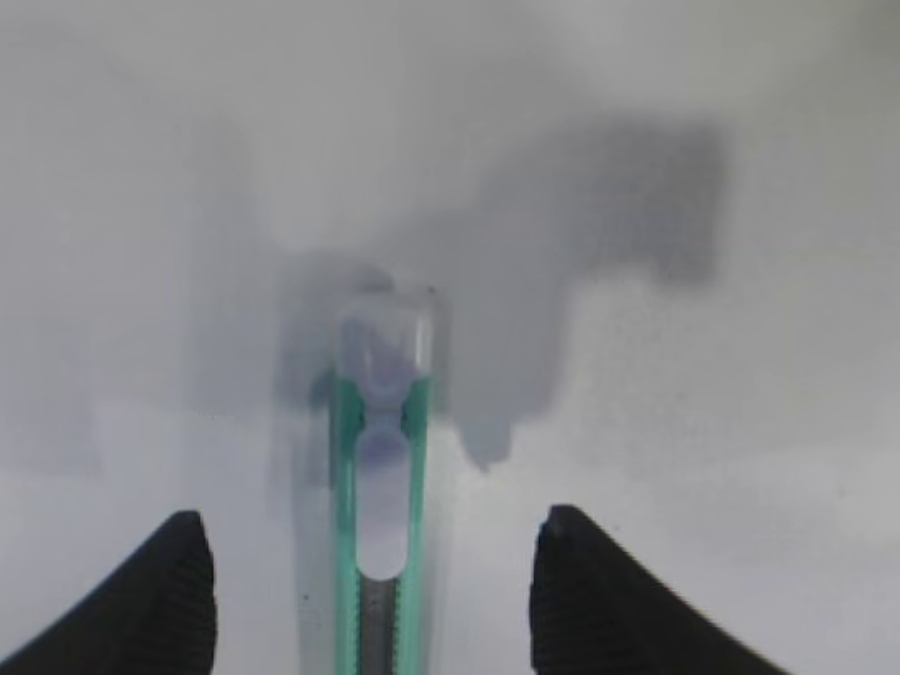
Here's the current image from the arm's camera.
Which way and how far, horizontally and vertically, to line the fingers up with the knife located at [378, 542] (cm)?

0.2 to the right; 1.0 down

